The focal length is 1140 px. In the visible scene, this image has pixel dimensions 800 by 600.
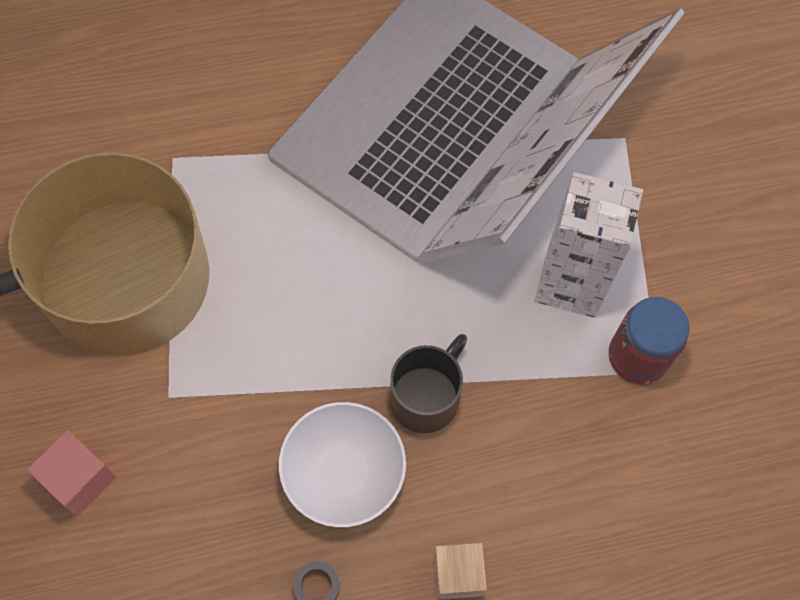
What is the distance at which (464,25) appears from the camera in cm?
144.5

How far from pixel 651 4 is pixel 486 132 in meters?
0.297

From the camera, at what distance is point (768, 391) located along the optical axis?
1.290 meters

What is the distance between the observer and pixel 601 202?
1.141 meters

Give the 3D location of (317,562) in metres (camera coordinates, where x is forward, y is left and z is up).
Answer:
(1.196, 0.086, -0.274)

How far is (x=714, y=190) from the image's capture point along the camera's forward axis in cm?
138.1

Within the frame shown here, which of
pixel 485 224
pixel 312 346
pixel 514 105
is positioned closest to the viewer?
pixel 485 224

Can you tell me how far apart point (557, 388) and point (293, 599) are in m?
0.371

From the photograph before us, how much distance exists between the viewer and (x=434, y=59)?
142.6 centimetres

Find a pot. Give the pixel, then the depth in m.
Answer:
(110, 253), 1.333 m

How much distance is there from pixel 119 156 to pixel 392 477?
461mm

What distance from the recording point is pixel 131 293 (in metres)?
1.316

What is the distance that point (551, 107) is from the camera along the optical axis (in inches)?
53.25

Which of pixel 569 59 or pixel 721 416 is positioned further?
pixel 569 59

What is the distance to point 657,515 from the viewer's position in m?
1.238

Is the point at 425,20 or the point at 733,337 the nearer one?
the point at 733,337

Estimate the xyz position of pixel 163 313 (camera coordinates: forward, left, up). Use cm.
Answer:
(122.6, 25.4, -1.4)

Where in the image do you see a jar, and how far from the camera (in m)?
(648, 340), 1.197 m

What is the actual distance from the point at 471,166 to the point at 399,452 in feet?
1.205
